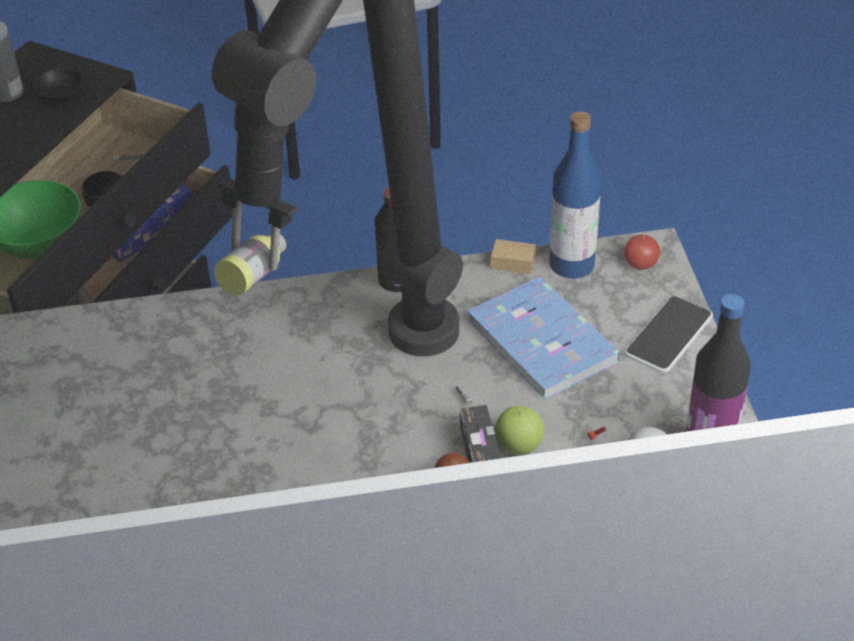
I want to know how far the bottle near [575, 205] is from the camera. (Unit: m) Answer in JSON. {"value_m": 2.42}
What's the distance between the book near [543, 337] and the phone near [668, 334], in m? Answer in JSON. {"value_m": 0.20}
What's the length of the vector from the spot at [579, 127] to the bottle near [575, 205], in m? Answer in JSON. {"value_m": 0.14}
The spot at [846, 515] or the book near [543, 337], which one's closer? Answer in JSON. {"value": "spot at [846, 515]"}
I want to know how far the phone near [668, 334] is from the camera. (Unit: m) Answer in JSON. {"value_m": 2.42}
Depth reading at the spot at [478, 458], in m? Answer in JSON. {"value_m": 2.20}
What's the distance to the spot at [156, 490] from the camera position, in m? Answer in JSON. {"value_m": 2.23}
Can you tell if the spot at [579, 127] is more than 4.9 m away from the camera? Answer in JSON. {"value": false}
